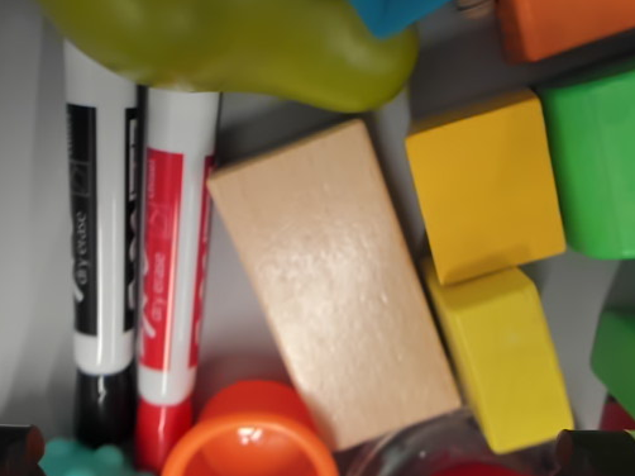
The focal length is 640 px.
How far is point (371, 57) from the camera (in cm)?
14.9
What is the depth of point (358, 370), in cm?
18.5
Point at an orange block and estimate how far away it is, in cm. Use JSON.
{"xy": [553, 9], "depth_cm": 16.0}
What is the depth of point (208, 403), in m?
0.203
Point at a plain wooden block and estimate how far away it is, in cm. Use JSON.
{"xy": [306, 209], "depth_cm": 17.2}
